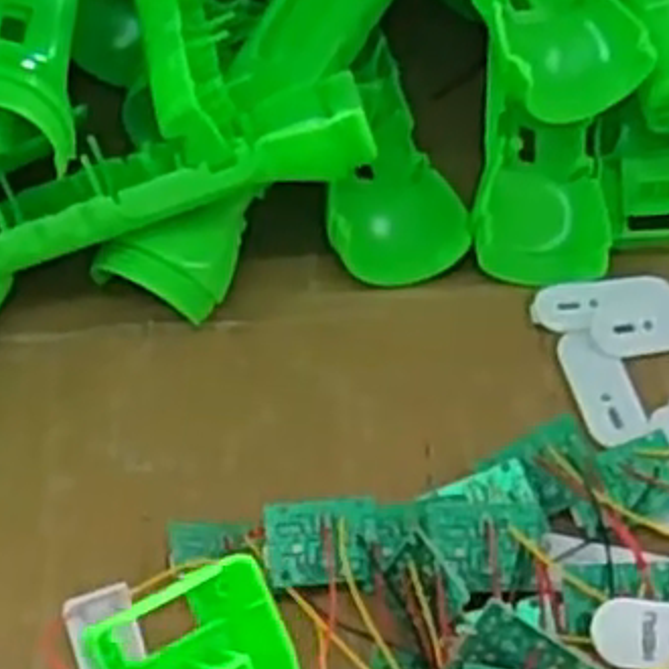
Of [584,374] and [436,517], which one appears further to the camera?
[584,374]

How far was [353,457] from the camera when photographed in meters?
0.423

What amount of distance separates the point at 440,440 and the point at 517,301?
0.209ft

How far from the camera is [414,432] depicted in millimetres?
431

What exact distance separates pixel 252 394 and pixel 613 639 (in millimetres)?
147

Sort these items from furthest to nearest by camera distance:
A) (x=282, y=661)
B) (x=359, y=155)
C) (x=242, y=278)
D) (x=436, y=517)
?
(x=242, y=278) → (x=359, y=155) → (x=436, y=517) → (x=282, y=661)

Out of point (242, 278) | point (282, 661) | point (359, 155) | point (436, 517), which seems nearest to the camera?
point (282, 661)

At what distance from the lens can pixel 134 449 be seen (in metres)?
0.423

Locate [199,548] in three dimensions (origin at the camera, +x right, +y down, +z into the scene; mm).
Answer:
(-42, 66, 385)

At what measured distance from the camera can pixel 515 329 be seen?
45.3 centimetres

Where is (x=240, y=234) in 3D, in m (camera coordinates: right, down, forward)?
(-0.034, -0.036, 0.450)

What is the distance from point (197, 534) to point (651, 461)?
0.145 meters

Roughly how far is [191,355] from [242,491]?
0.192ft

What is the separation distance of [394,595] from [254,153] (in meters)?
0.148

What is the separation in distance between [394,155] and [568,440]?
0.136 metres

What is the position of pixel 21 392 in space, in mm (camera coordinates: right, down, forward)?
(-110, 20, 436)

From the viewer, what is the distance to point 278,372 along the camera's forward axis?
0.441 m

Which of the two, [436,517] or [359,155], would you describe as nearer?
[436,517]

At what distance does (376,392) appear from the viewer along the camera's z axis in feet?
1.439

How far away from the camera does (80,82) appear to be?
514 millimetres

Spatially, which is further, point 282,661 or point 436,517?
point 436,517

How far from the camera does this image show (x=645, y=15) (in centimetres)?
44.4

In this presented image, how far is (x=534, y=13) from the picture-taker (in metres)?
0.454
